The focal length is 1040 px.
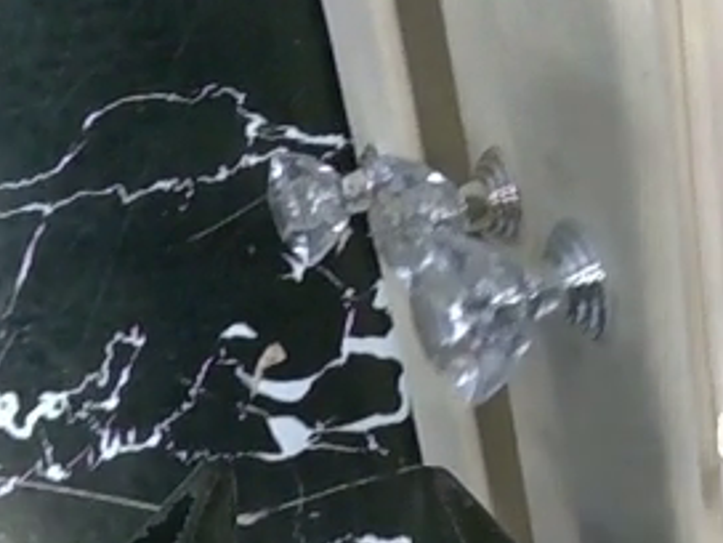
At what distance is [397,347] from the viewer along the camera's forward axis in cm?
20.9

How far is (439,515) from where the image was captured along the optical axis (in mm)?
118

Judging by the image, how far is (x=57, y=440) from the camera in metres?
0.192

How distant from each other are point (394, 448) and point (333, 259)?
0.043 m

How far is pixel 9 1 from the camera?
0.173 m

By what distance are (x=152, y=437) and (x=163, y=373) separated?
0.013 m

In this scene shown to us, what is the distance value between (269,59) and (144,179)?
3.1cm

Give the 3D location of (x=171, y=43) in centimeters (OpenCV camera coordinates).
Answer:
(-3.3, -3.9, 18.2)

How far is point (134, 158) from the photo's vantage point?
0.185 meters

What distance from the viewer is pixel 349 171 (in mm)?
197

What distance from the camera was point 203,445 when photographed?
20.1 cm

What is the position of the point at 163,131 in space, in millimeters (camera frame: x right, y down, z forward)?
(-35, -24, 185)

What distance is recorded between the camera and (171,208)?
0.619ft

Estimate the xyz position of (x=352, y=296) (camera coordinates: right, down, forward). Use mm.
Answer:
(-2, 5, 204)

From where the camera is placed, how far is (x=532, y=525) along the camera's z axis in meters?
0.158
